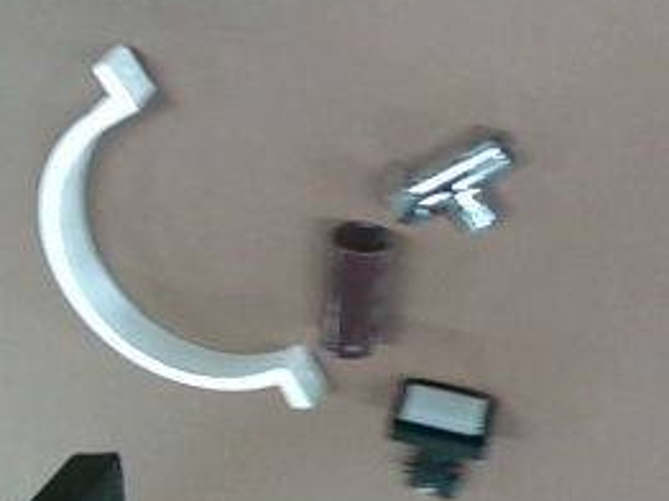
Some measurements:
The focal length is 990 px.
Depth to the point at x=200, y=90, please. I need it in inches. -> 19.0
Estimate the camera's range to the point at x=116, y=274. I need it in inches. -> 21.5
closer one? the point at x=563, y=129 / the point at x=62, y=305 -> point at x=563, y=129
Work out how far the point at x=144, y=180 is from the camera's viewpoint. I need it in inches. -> 20.2
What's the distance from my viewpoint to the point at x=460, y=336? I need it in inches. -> 19.9
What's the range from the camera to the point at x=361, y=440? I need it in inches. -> 21.7
